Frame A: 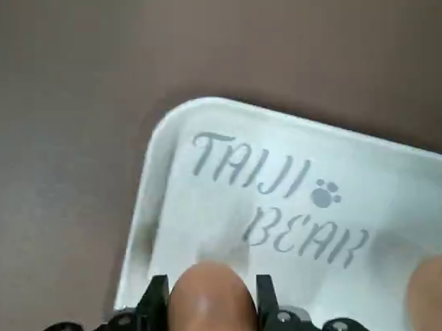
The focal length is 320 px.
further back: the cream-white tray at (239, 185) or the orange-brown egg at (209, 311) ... The cream-white tray.
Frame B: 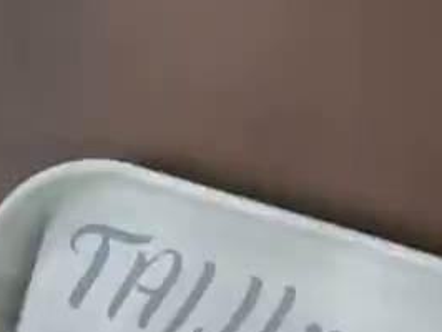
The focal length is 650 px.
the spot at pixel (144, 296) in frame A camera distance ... 0.125 metres.
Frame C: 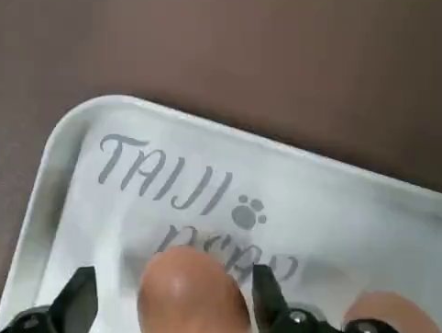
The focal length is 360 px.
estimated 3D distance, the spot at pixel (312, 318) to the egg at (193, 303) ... 0.046 metres.
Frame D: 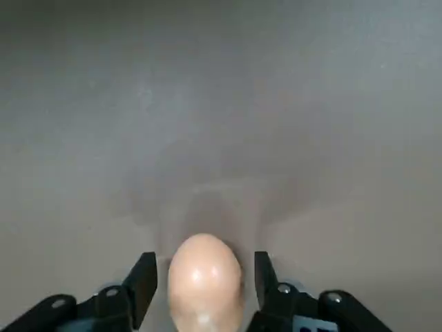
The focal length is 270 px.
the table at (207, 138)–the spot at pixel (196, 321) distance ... 0.105 metres.
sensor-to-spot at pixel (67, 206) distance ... 0.173 metres.
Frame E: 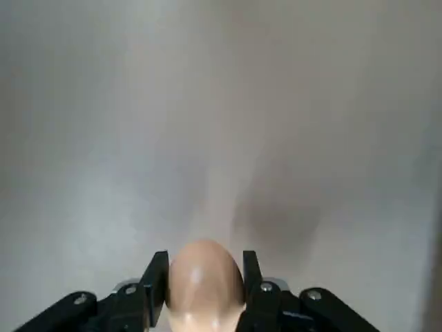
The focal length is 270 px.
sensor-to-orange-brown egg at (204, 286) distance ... 0.130 metres.
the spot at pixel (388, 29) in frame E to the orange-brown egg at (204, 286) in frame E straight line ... 0.208 metres.
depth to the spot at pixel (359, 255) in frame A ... 0.169 metres.
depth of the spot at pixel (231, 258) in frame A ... 0.175 metres.
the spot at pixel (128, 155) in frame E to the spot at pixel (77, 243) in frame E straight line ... 0.092 metres.
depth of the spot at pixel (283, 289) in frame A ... 0.174 metres.
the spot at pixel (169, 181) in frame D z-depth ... 0.175 metres.
